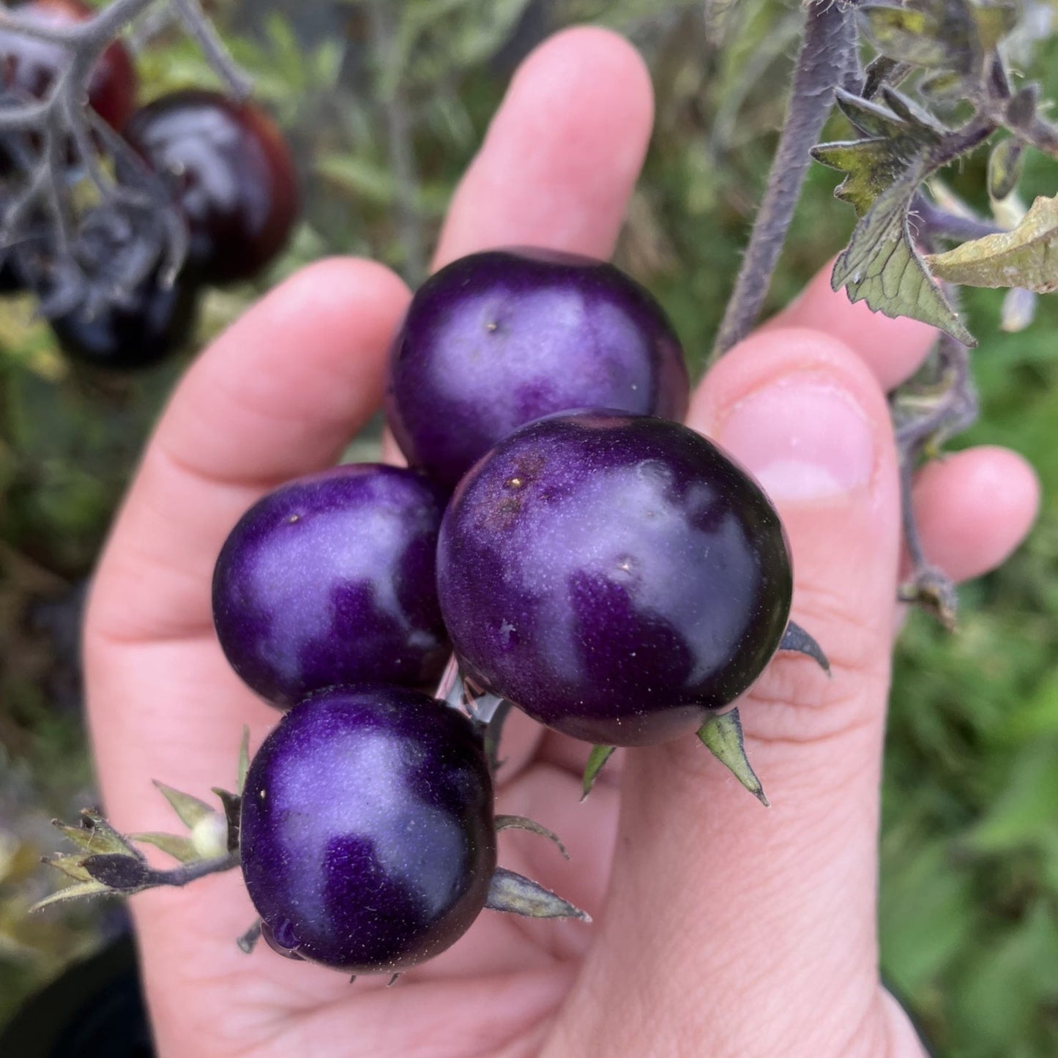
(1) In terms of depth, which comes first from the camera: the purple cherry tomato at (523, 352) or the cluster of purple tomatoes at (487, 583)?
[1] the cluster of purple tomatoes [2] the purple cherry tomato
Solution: [1] the cluster of purple tomatoes
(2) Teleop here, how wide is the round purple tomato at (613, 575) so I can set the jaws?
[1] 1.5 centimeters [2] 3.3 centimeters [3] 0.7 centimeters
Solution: [2] 3.3 centimeters
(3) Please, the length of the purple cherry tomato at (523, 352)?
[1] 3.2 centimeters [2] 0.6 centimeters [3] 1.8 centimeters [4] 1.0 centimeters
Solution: [1] 3.2 centimeters
